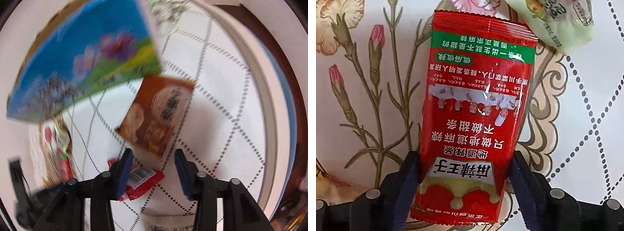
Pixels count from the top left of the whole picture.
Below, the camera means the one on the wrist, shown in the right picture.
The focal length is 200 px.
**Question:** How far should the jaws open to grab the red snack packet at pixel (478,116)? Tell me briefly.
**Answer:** The red snack packet at pixel (478,116): about 1.9 inches.

